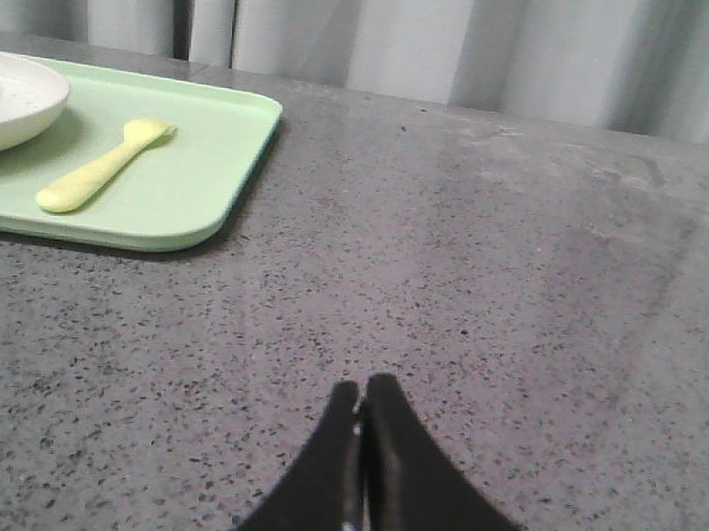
between the point at (697, 186) and the point at (478, 82) which is further from camera
The point at (478, 82)
between the point at (638, 240) and the point at (138, 414) which is further from camera
The point at (638, 240)
between the point at (116, 515) and the point at (263, 103) which is further from camera
The point at (263, 103)
Determine whether the point at (92, 191) is positioned at a distance of less than 45 centimeters from the camera.
Yes
Give an estimate of the distance between the point at (92, 191) and the point at (697, 186).
46.7 centimeters
